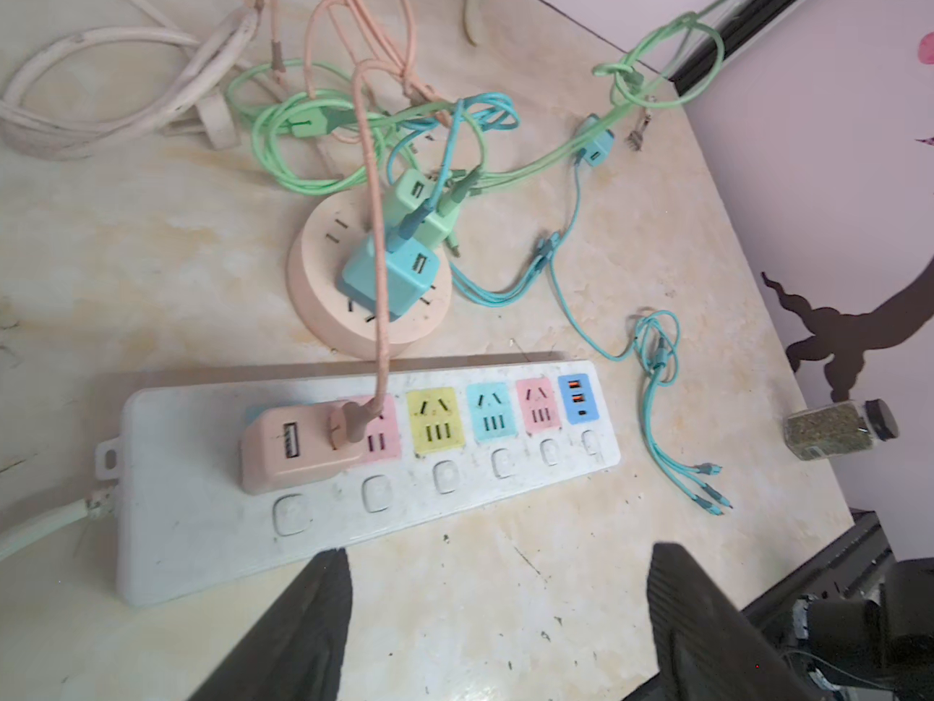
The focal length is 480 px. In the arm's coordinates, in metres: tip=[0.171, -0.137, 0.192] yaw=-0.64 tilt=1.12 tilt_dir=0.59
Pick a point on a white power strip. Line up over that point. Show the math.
White power strip: at (186, 539)
Where the gripper would land: (262, 603)
Error right in the picture ≈ -0.041 m
Error up in the picture ≈ 0.020 m
Picture right, in the arm's axes = (cos(yaw), sin(yaw)) = (cos(-0.64), sin(-0.64)) = (0.802, -0.597)
Picture up, in the arm's axes = (-sin(yaw), cos(yaw)) = (0.597, 0.802)
Move = error right · picture right + error up · picture up = -0.041 · (0.802, -0.597) + 0.020 · (0.597, 0.802) = (-0.021, 0.041) m
Goal = tip + move = (0.171, -0.137) + (-0.021, 0.041) = (0.150, -0.096) m
Distance to move = √((-0.021)² + 0.041²) = 0.046 m
Lined up before the move (within 0.02 m)? 0.046 ≥ 0.02, so no
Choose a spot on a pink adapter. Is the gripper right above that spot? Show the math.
Pink adapter: at (295, 448)
Where the gripper would land: (262, 603)
Error right in the picture ≈ -0.015 m (measured parallel to the ground, though from here the point appears right of the landing spot)
Error up in the picture ≈ 0.047 m
Picture right, in the arm's axes = (cos(yaw), sin(yaw)) = (cos(-0.64), sin(-0.64)) = (0.802, -0.597)
Picture up, in the arm's axes = (-sin(yaw), cos(yaw)) = (0.597, 0.802)
Move = error right · picture right + error up · picture up = -0.015 · (0.802, -0.597) + 0.047 · (0.597, 0.802) = (0.016, 0.047) m
Goal = tip + move = (0.171, -0.137) + (0.016, 0.047) = (0.187, -0.090) m
Distance to move = √(0.016² + 0.047²) = 0.050 m
Lined up (within 0.02 m)? 0.050 ≥ 0.02, so no
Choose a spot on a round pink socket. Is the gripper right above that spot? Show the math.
Round pink socket: at (320, 307)
Where the gripper would land: (262, 603)
Error right in the picture ≈ -0.006 m (measured parallel to the ground, though from here the point appears right of the landing spot)
Error up in the picture ≈ 0.134 m
Picture right, in the arm's axes = (cos(yaw), sin(yaw)) = (cos(-0.64), sin(-0.64)) = (0.802, -0.597)
Picture up, in the arm's axes = (-sin(yaw), cos(yaw)) = (0.597, 0.802)
Move = error right · picture right + error up · picture up = -0.006 · (0.802, -0.597) + 0.134 · (0.597, 0.802) = (0.075, 0.111) m
Goal = tip + move = (0.171, -0.137) + (0.075, 0.111) = (0.246, -0.026) m
Distance to move = √(0.075² + 0.111²) = 0.134 m
Lined up (within 0.02 m)? 0.134 ≥ 0.02, so no
